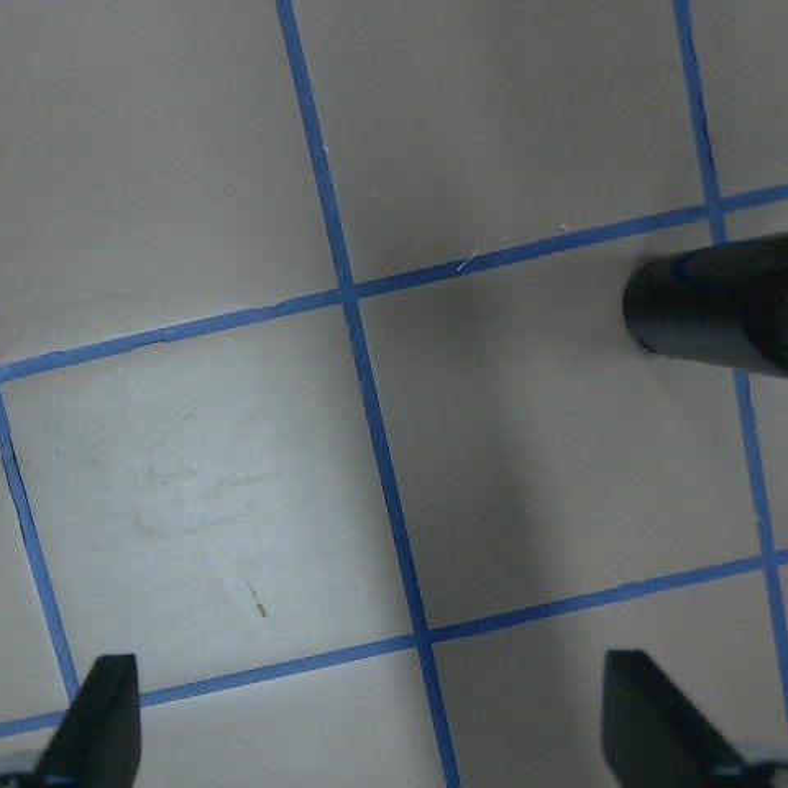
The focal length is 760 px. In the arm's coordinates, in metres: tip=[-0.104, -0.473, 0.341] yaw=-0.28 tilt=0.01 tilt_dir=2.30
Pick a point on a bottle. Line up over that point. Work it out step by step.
Bottle: pixel (741, 304)
Going straight down, the gripper lands at: (328, 430)
Error right in the picture: about 0.193 m
Error up in the picture: about 0.078 m
Picture right, in the arm's axes = (cos(yaw), sin(yaw)) = (cos(-0.28), sin(-0.28)) = (0.961, -0.276)
Picture up, in the arm's axes = (-sin(yaw), cos(yaw)) = (0.276, 0.961)
Move = error right * picture right + error up * picture up = 0.193 * (0.961, -0.276) + 0.078 * (0.276, 0.961) = (0.207, 0.022) m
Target = tip + move = (-0.104, -0.473) + (0.207, 0.022) = (0.103, -0.451) m
Distance to move = sqrt(0.207^2 + 0.022^2) = 0.208 m
Lined up before the move (within 0.02 m)? 0.208 >= 0.02, so no
